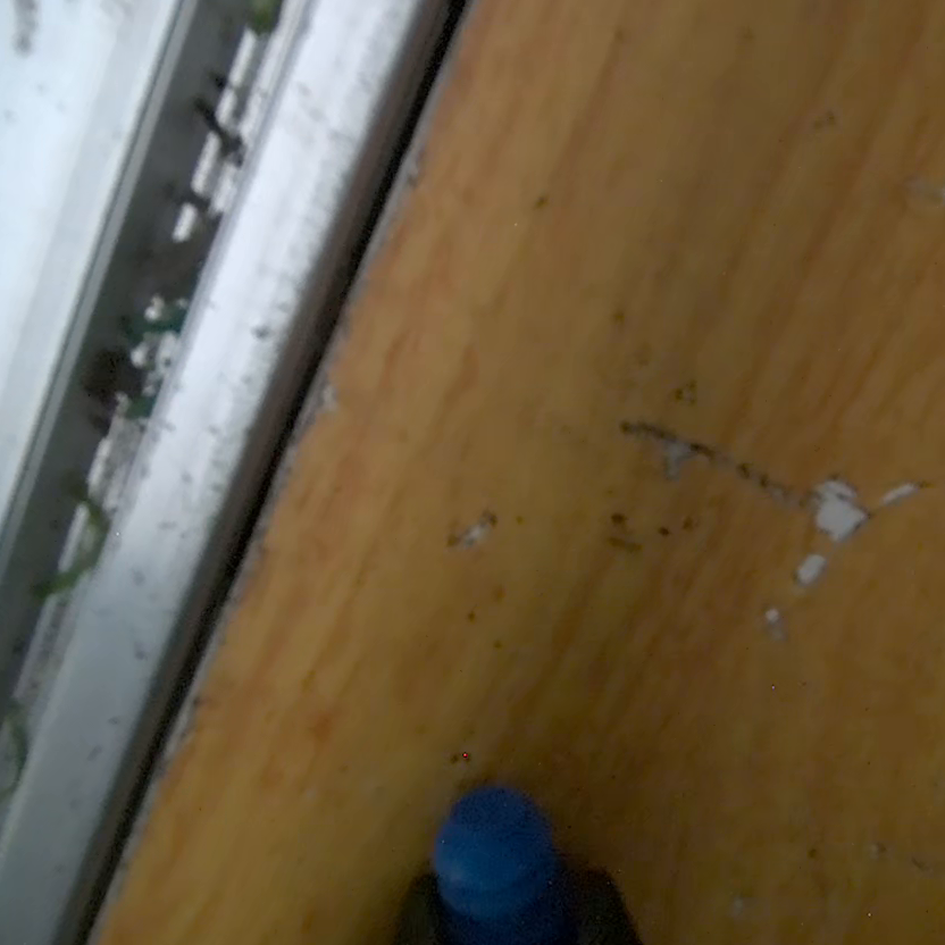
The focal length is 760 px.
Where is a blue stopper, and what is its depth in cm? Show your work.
Location: (492, 844)
Opposite edges: (442, 921), (574, 901)
Size in pixels = √((574 − 442)² + (921 − 901)²) = 134 px
True size ≈ 1.5 cm
Distance from the camera = focal length × true size / size in pixels = 760 × 1.5 / 134 = 8.5 cm
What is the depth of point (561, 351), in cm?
8.3
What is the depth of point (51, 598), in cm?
8.5
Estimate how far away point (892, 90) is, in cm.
8.0
